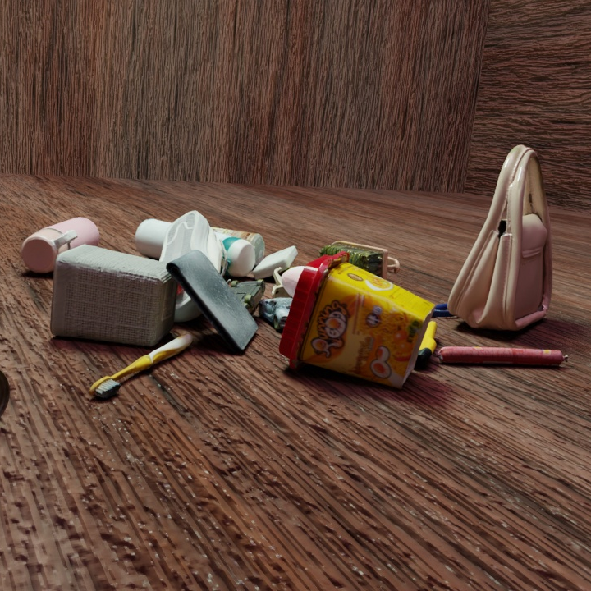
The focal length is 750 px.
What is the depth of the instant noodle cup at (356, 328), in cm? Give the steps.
Opposite edges: (291, 300), (423, 336)
Physical size across the view ≈ 13.6 cm
Size in the image = √((423 - 291)² + (336 - 300)²) = 137 px
Depth = focal length · physical size / size in the image = 750 · 13.6 / 137 = 74.5 cm
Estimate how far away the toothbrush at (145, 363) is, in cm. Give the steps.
Opposite edges: (92, 396), (192, 334)
Physical size across the view ≈ 11.1 cm
Size in the image = √((192 - 92)² + (396 - 334)²) = 118 px
Depth = focal length · physical size / size in the image = 750 · 11.1 / 118 = 70.6 cm
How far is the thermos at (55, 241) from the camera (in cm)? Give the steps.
Opposite edges: (24, 264), (93, 222)
Physical size across the view ≈ 12.5 cm
Size in the image = √((93 - 24)² + (264 - 222)²) = 81 px
Depth = focal length · physical size / size in the image = 750 · 12.5 / 81 = 115.7 cm
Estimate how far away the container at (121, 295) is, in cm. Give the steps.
Opposite edges: (52, 296), (176, 295)
Physical size across the view ≈ 13.4 cm
Size in the image = √((176 - 52)² + (296 - 295)²) = 124 px
Depth = focal length · physical size / size in the image = 750 · 13.4 / 124 = 81.0 cm
